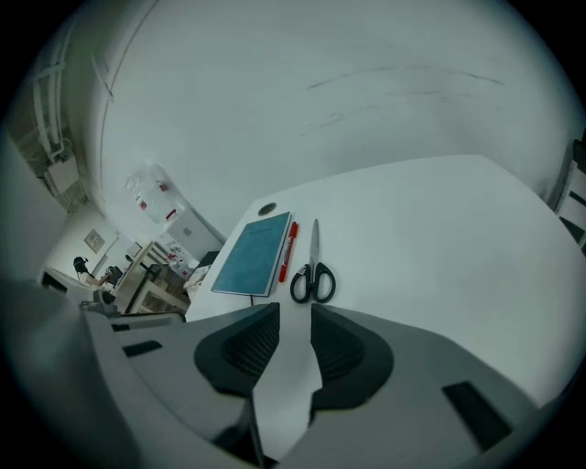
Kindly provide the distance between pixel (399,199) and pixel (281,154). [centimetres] 55.0
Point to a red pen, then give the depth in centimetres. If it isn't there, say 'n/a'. (287,249), 26.0 centimeters
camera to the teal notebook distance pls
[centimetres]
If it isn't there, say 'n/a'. 28.2
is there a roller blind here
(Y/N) N
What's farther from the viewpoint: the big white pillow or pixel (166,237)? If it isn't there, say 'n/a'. n/a
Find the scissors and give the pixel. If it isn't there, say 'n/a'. (313,274)
